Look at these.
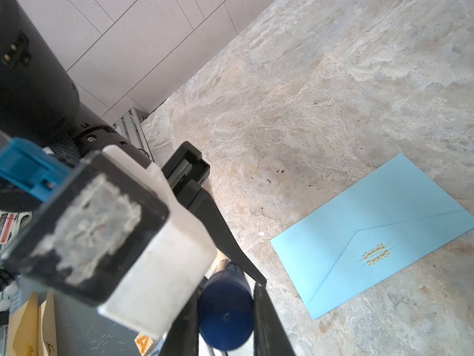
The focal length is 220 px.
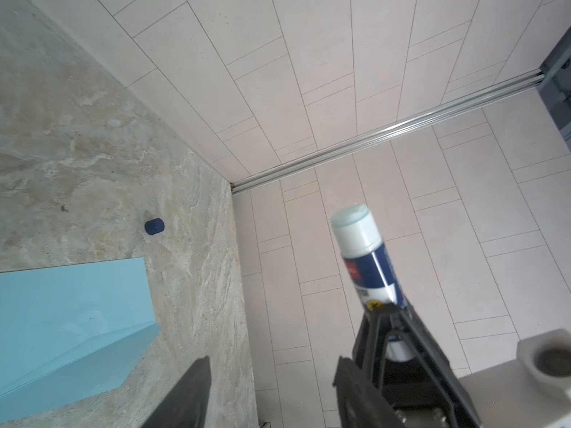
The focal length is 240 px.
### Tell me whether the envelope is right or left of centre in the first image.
Right

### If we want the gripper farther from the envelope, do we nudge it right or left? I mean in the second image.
Right

